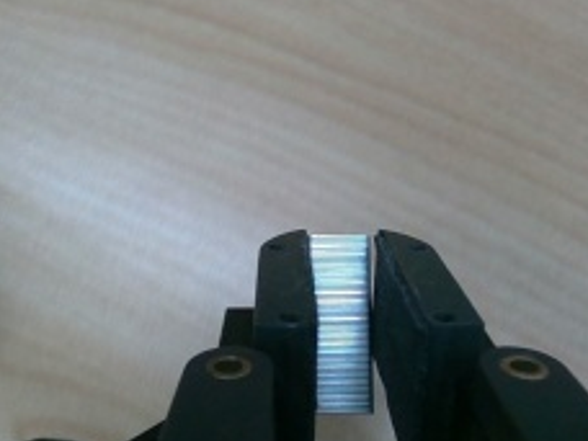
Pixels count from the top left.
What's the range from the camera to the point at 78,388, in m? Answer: 0.129
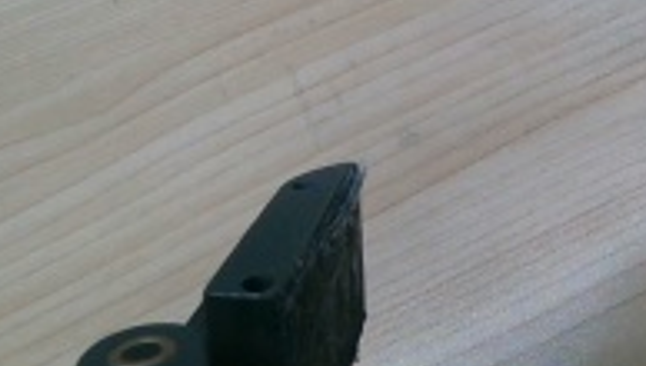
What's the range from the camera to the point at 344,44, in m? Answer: 0.206
